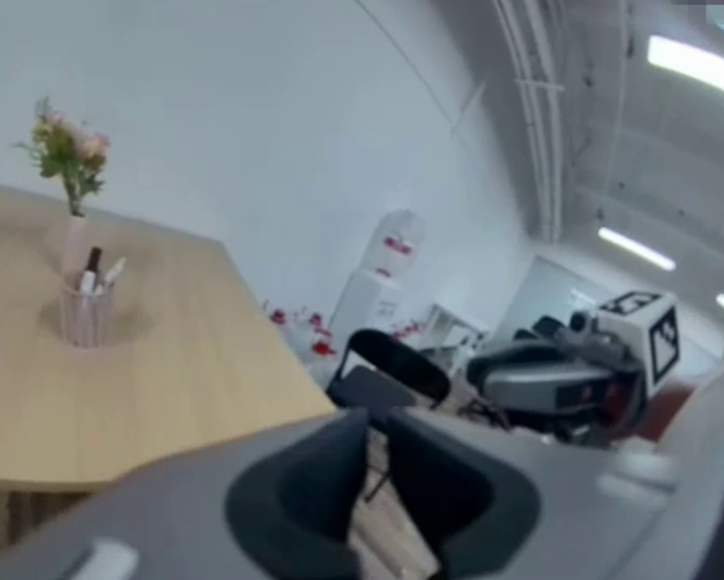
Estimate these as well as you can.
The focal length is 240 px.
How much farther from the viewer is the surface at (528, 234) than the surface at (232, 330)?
around 3.85 metres
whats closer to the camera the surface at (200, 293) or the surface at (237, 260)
the surface at (200, 293)
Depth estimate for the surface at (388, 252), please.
around 1.60 metres
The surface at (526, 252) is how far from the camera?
around 4.52 metres
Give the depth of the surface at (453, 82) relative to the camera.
around 1.47 metres
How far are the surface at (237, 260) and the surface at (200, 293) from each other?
around 0.65 metres
